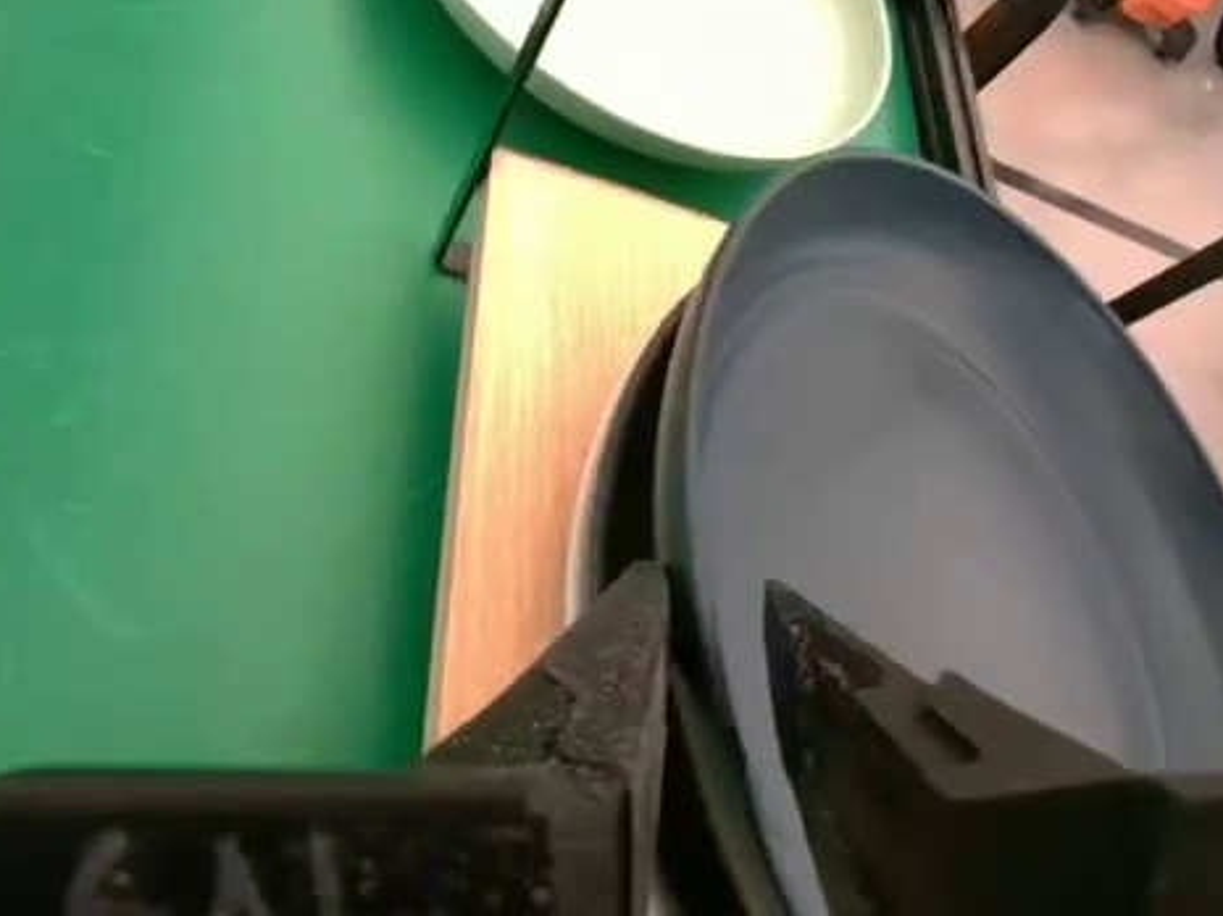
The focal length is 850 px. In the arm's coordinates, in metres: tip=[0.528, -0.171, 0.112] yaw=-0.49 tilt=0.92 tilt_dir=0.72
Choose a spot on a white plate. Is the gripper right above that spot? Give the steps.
White plate: pixel (719, 64)
Where the gripper would land: (704, 589)
Offset right in the image ≈ 0.059 m
Offset up in the image ≈ 0.219 m
Image right, in the arm's axes = (cos(yaw), sin(yaw)) = (cos(-0.49), sin(-0.49)) = (0.882, -0.471)
Image up, in the arm's axes = (-sin(yaw), cos(yaw)) = (0.471, 0.882)
Move = offset right * image right + offset up * image up = 0.059 * (0.882, -0.471) + 0.219 * (0.471, 0.882) = (0.155, 0.165) m
Target = tip + move = (0.528, -0.171) + (0.155, 0.165) = (0.683, -0.006) m
Distance to move = sqrt(0.155^2 + 0.165^2) = 0.226 m
Lined up (within 0.02 m)? 0.226 >= 0.02, so no
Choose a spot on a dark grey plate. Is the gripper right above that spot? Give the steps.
Dark grey plate: pixel (929, 459)
Where the gripper would land: (704, 589)
Offset right in the image ≈ 0.083 m
Offset up in the image ≈ 0.053 m
Image right, in the arm's axes = (cos(yaw), sin(yaw)) = (cos(-0.49), sin(-0.49)) = (0.882, -0.471)
Image up, in the arm's axes = (-sin(yaw), cos(yaw)) = (0.471, 0.882)
Move = offset right * image right + offset up * image up = 0.083 * (0.882, -0.471) + 0.053 * (0.471, 0.882) = (0.098, 0.008) m
Target = tip + move = (0.528, -0.171) + (0.098, 0.008) = (0.626, -0.163) m
Distance to move = sqrt(0.098^2 + 0.008^2) = 0.098 m
Lined up (within 0.02 m)? 0.098 >= 0.02, so no
